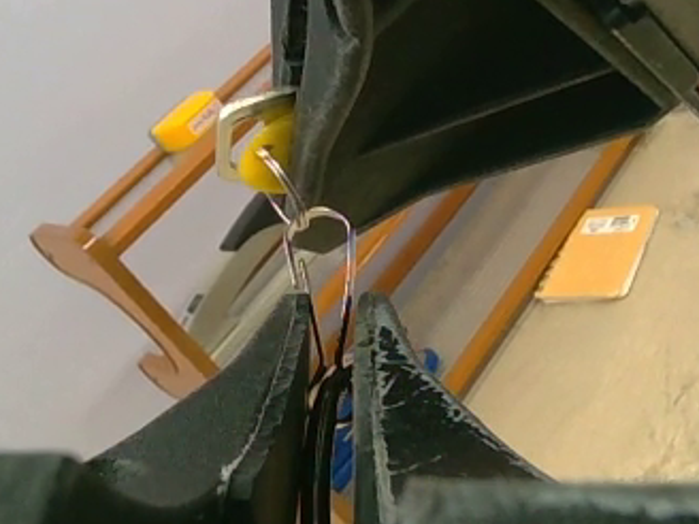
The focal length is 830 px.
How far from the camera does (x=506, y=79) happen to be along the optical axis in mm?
130

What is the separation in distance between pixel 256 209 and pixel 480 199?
33.0 centimetres

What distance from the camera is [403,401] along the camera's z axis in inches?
3.80

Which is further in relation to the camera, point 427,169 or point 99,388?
point 99,388

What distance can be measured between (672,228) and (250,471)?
657 millimetres

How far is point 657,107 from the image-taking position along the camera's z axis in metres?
0.13

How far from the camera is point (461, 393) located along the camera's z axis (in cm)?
67.0

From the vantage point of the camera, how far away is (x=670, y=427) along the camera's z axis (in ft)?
1.76

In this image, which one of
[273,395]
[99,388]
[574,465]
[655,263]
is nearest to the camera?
[273,395]

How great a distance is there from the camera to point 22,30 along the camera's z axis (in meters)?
0.65

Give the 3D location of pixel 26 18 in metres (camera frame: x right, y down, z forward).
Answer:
(-0.256, -0.194, 0.650)

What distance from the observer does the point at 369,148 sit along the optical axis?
0.14 meters

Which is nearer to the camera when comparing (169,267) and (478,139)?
(478,139)

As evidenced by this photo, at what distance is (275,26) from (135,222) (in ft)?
1.24

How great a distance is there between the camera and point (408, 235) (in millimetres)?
865

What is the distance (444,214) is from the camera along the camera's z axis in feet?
2.89

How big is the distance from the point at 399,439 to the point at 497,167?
8.0 cm

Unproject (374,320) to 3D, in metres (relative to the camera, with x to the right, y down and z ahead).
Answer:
(0.004, 0.009, 0.127)

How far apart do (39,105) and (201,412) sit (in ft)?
2.06

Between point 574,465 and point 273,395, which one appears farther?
point 574,465

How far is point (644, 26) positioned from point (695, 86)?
0.078 feet

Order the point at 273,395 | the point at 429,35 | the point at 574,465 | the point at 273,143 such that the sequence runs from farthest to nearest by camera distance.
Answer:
the point at 574,465 → the point at 273,143 → the point at 429,35 → the point at 273,395

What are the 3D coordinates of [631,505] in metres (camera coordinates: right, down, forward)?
(0.012, 0.010, 0.034)
